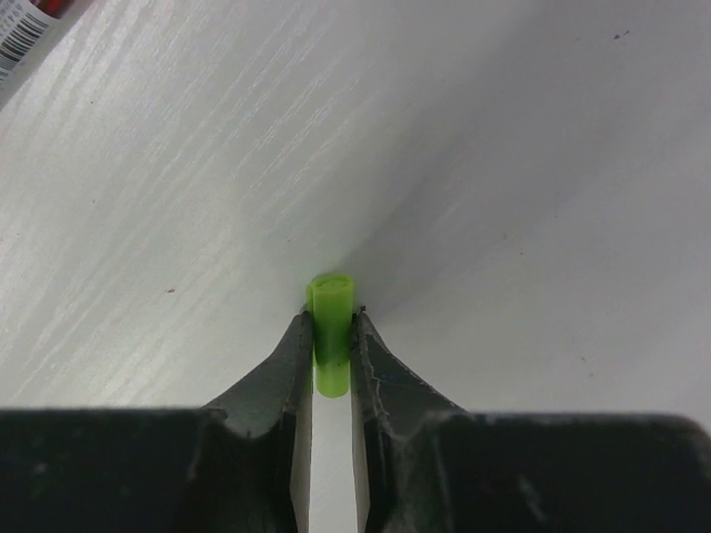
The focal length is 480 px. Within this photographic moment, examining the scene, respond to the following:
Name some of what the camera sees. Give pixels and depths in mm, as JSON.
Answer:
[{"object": "green cap", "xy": [332, 297], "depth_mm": 134}]

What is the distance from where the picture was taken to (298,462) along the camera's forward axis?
80 mm

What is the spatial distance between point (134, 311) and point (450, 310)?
9.7cm

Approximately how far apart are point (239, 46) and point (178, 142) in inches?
1.11

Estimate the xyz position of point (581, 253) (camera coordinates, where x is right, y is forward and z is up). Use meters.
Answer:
(0.067, 0.145, 0.004)

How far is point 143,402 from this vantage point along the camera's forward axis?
163mm

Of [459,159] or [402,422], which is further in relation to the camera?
[459,159]

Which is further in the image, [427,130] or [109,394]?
[109,394]

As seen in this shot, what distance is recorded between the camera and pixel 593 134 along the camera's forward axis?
127mm

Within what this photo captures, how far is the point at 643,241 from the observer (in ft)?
0.473

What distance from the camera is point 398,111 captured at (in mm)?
120

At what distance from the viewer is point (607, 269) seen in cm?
14.8

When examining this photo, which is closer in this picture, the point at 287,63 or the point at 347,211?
the point at 287,63

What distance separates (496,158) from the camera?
0.128m

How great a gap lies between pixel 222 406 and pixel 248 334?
0.075 meters

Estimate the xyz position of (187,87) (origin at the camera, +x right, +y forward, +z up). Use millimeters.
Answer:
(-40, 113, 43)

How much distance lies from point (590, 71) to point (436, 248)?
5.8cm

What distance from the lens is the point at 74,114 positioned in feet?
0.374
